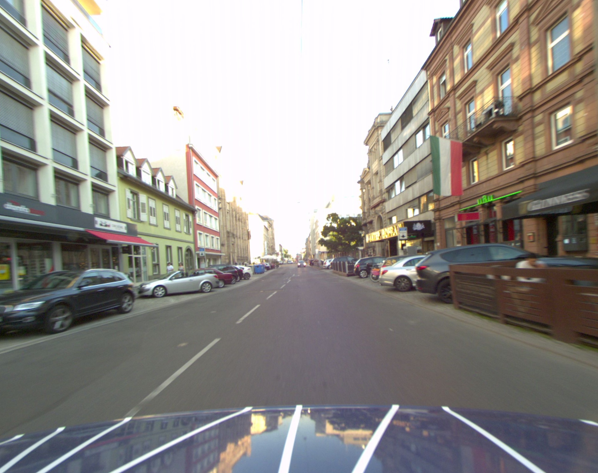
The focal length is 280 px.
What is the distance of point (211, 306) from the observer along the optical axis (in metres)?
11.6

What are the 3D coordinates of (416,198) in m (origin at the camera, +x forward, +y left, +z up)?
(26.53, -10.78, 3.39)

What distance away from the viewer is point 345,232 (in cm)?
6161

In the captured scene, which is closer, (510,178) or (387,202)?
(510,178)

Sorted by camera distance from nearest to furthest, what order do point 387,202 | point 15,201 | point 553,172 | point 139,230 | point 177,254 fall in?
point 15,201 < point 553,172 < point 139,230 < point 177,254 < point 387,202

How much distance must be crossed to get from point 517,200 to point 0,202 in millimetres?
22570

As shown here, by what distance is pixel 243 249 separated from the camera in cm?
6386

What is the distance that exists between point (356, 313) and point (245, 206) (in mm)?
65339

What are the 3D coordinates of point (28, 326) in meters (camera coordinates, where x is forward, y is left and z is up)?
(6.70, 6.51, -2.17)

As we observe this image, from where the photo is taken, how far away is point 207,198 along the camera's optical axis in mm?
39589

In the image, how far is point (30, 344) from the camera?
6.86 meters

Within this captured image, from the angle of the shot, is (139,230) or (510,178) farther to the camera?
(139,230)

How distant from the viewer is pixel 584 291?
3.91 m

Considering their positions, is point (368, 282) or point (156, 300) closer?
point (156, 300)

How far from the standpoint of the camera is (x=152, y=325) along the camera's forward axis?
8338 mm

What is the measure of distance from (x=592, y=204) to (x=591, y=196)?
13cm

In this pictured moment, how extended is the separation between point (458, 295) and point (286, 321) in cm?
451

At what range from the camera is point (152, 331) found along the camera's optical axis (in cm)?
750

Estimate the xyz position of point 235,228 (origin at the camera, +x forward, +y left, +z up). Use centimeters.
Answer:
(5720, 1279, 148)

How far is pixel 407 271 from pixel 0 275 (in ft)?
61.7

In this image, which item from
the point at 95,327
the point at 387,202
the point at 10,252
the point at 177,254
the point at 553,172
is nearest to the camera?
the point at 95,327

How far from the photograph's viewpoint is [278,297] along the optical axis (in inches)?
508

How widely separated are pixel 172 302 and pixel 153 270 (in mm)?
11308
